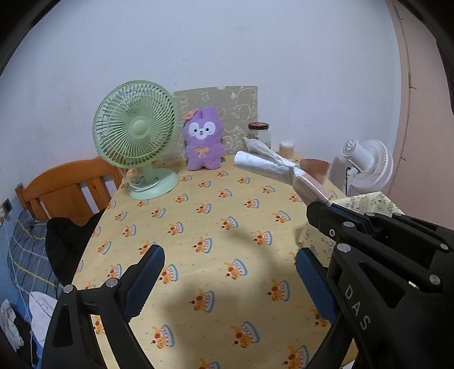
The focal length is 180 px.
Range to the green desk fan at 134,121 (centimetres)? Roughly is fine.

The camera is 32 centimetres from the green desk fan at 134,121.

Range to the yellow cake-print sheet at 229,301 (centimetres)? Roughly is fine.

The camera is 23 centimetres from the yellow cake-print sheet at 229,301.

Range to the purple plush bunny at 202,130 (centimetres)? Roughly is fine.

The camera is 55 centimetres from the purple plush bunny at 202,130.

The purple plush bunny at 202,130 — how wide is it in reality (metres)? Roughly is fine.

It's about 0.13 metres across.

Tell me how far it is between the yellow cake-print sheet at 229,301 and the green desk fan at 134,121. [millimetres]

Looks like 399 millimetres.

